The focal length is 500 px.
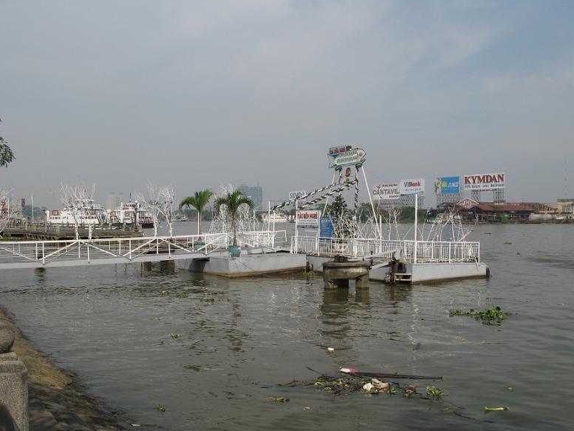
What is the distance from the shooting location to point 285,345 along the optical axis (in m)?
13.3

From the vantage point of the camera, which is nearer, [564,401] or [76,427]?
[76,427]

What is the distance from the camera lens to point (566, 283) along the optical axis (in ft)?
88.4

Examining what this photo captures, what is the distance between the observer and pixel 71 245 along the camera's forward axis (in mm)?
25364

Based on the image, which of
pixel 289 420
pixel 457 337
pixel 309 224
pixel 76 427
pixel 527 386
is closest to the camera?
pixel 76 427

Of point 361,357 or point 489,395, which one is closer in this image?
point 489,395

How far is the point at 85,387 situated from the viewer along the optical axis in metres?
9.76

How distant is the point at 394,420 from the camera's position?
842 cm

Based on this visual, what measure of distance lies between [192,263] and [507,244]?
47772 millimetres

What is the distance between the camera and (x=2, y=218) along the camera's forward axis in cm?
6726

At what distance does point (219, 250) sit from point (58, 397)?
22821mm

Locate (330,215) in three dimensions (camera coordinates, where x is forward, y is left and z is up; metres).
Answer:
(34.11, -3.00, -0.03)

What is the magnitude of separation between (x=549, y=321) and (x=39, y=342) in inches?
625

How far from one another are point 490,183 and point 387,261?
837 cm

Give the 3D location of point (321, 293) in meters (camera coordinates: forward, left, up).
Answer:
(22.57, -1.55, -3.55)

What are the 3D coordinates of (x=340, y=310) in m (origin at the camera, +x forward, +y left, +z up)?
(18.57, -1.99, -3.56)

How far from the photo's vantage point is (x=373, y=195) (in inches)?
1210

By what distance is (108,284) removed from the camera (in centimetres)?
2536

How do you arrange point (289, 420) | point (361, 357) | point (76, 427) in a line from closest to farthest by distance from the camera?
point (76, 427)
point (289, 420)
point (361, 357)

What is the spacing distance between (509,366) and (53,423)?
9.85m

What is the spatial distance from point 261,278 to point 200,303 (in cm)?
830

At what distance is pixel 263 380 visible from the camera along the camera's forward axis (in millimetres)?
10479
